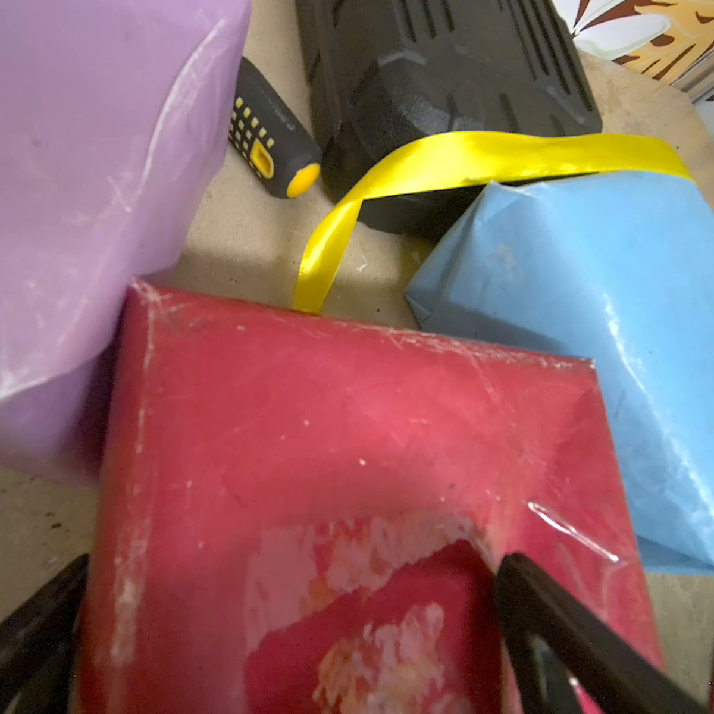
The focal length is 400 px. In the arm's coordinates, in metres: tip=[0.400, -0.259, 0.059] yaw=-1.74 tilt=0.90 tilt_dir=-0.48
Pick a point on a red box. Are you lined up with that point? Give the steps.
Red box: at (356, 432)
Where the gripper would land if lowered straight down: (305, 579)
Error right in the picture ≈ 0.001 m
Error up in the picture ≈ 0.029 m
Picture right, in the arm's axes = (cos(yaw), sin(yaw)) = (cos(-1.74), sin(-1.74)) = (-0.168, -0.986)
Picture up, in the arm's axes = (-sin(yaw), cos(yaw)) = (0.986, -0.168)
Move = error right * picture right + error up * picture up = 0.001 * (-0.168, -0.986) + 0.029 * (0.986, -0.168) = (0.028, -0.006) m
New position = tip + move = (0.400, -0.259) + (0.028, -0.006) = (0.428, -0.265) m
Length of the move = sqrt(0.028^2 + (-0.006)^2) = 0.029 m
Lined up (within 0.02 m)? 0.029 >= 0.02, so no
